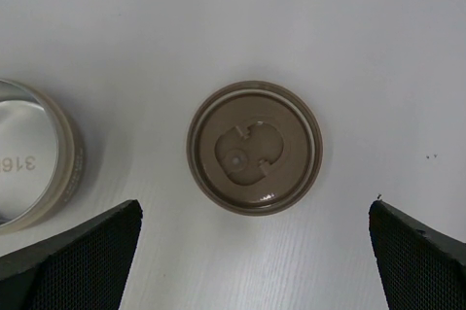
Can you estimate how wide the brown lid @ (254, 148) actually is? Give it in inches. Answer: around 4.6in
